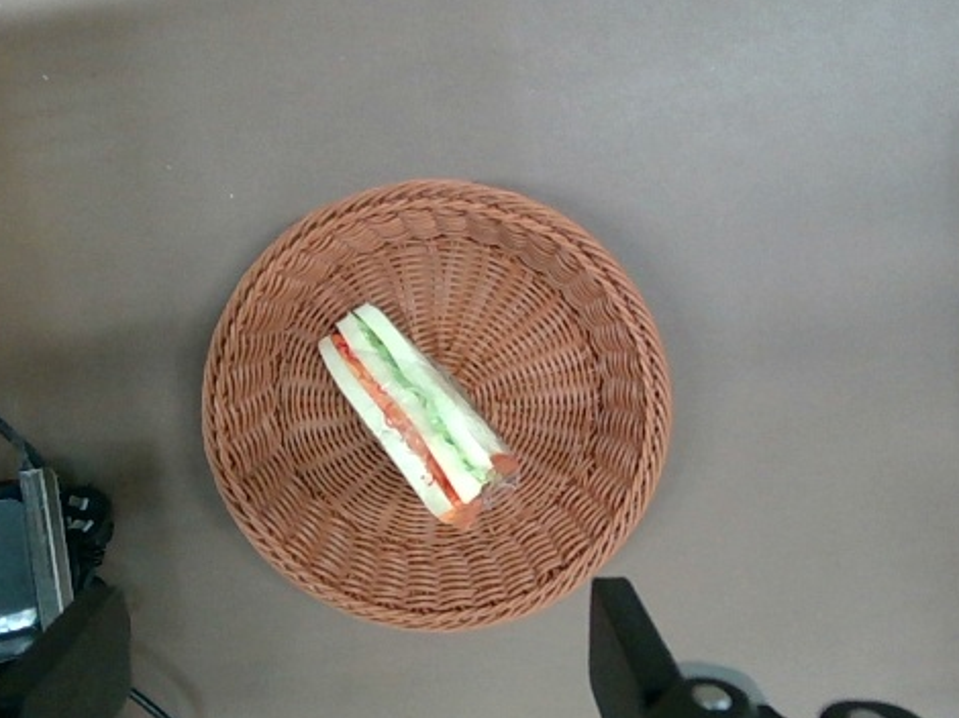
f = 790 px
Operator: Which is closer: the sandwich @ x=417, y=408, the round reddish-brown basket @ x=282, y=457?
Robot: The sandwich
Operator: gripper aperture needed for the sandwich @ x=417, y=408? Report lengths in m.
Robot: 0.055 metres
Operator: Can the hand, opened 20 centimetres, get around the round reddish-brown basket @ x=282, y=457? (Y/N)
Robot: N
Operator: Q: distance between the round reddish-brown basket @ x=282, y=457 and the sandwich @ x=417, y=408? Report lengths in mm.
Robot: 137 millimetres
